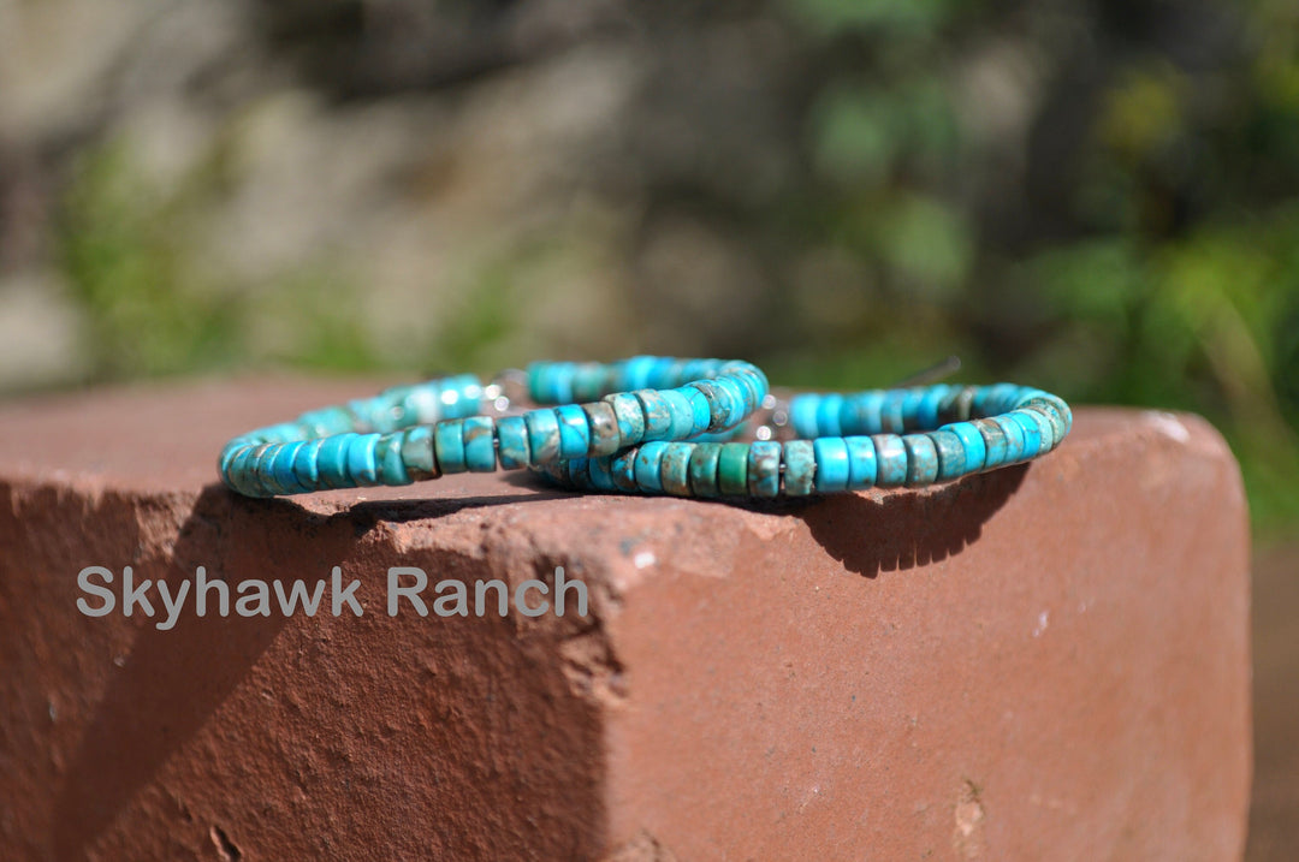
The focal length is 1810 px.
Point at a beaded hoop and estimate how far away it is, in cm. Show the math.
Position in the image: (493, 441)
Endpoints: (217, 465), (766, 387)
Size in the image = sqrt((766 - 217)^2 + (465 - 387)^2) = 555 px
Actual size ≈ 6.2 cm
Distance from the camera = focal length * actual size / size in the image = 1810 * 6.2 / 555 = 20.2 cm
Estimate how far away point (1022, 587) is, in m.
0.222
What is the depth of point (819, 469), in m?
0.195
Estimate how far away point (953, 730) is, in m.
0.215
